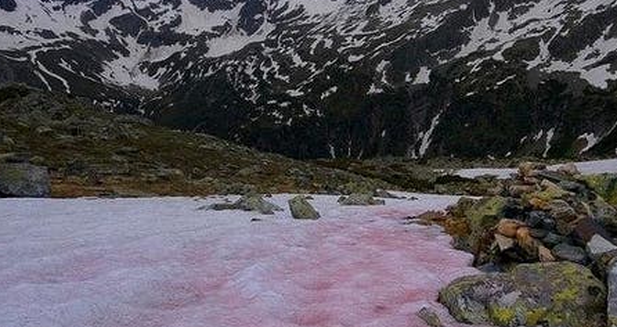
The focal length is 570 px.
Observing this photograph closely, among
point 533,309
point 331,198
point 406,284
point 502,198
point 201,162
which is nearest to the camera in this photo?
point 533,309

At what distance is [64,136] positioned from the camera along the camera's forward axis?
5322 centimetres

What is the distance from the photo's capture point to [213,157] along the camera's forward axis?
57379 mm

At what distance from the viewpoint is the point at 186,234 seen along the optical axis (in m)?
18.3

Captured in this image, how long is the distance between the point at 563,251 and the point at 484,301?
3948 millimetres

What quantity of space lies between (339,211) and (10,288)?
52.3 ft

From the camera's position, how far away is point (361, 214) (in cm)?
2561

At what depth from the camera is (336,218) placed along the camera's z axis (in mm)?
24210

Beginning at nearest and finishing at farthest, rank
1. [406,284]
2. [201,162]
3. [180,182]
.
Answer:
[406,284] < [180,182] < [201,162]

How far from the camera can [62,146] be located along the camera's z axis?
48.9 m

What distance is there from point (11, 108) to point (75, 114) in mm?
6958

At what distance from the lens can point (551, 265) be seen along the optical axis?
11981 millimetres

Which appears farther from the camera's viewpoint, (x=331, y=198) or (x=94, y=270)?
(x=331, y=198)

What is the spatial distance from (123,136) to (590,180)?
157 ft

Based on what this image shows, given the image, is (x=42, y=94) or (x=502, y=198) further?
(x=42, y=94)

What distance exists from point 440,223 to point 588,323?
12.4m

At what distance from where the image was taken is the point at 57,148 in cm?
4713

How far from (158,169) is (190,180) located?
13.5ft

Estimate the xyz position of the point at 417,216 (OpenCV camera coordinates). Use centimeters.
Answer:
(485, 238, 2470)

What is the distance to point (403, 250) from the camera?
1719 centimetres

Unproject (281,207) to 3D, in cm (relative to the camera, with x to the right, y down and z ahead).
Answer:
(-122, 212, 2743)

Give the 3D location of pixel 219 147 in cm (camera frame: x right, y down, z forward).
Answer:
(-1005, -173, 6758)

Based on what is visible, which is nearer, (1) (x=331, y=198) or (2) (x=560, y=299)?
(2) (x=560, y=299)
